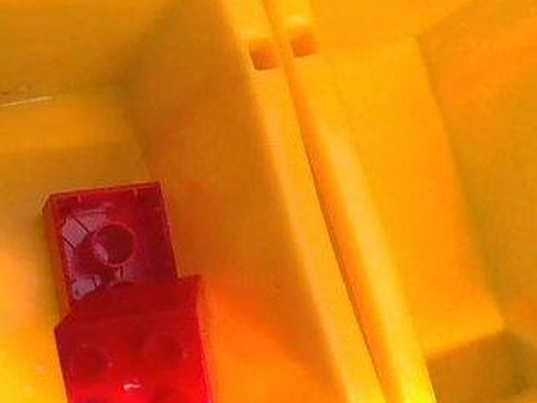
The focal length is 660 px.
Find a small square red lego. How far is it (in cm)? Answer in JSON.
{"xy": [129, 342], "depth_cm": 14.8}
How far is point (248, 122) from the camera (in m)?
0.143
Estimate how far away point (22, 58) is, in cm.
17.0
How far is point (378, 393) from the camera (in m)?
0.140
